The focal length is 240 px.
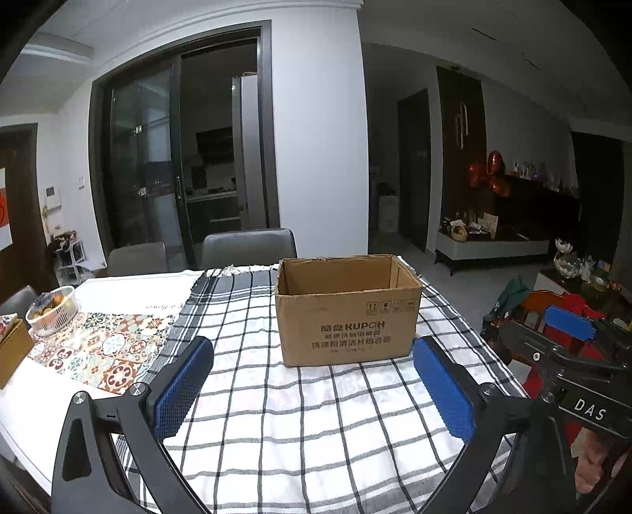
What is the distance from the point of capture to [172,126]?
4.216 feet

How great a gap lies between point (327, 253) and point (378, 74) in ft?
10.225

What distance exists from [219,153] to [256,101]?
2250 mm

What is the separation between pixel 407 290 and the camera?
351 millimetres

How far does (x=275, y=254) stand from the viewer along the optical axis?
892 mm

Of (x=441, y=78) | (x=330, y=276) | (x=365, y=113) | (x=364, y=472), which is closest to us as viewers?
(x=364, y=472)

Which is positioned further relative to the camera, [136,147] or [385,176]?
[385,176]

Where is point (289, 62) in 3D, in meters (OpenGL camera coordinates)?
(-0.151, 1.308, -1.126)

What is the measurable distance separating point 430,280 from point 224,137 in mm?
3360

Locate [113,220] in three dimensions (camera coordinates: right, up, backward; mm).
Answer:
(-1694, 410, -1516)

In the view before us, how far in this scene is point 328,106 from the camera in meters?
1.275

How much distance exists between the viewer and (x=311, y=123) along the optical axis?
1.318 metres

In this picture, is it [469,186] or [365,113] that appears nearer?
[365,113]

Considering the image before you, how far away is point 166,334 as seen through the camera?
1.619ft

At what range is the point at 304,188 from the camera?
1485 mm

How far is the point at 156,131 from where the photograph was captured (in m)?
1.294

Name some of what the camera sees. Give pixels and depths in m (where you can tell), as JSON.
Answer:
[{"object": "patterned mat", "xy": [103, 348]}, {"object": "open-topped brown cardboard box", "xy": [348, 316], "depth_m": 0.366}, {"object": "checked tablecloth", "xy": [276, 414], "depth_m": 0.318}]

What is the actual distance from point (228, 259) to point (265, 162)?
2.723ft
